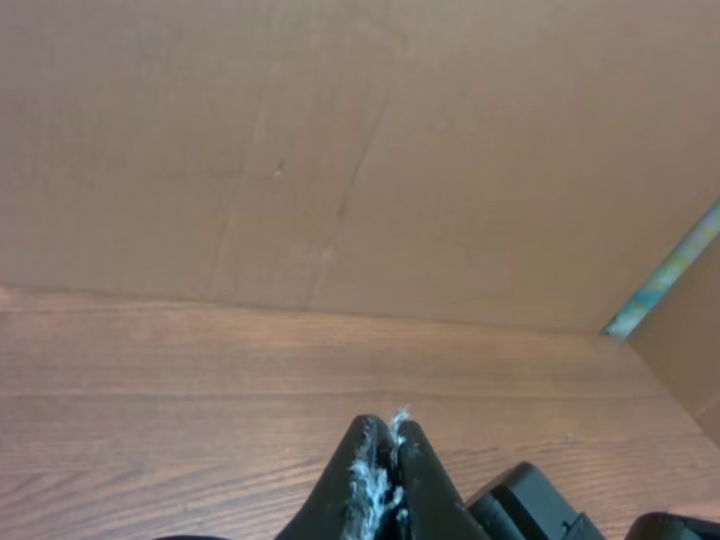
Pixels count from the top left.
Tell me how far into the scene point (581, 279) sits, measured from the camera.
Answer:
90.2 centimeters.
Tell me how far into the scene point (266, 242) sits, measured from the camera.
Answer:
67.6 centimeters.
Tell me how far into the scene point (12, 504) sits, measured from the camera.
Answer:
43.6 centimeters.
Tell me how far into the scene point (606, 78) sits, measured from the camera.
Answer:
64.1 centimeters.
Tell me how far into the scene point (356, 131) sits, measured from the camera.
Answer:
60.6 centimeters.
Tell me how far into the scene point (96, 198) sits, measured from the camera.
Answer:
58.1 centimeters.
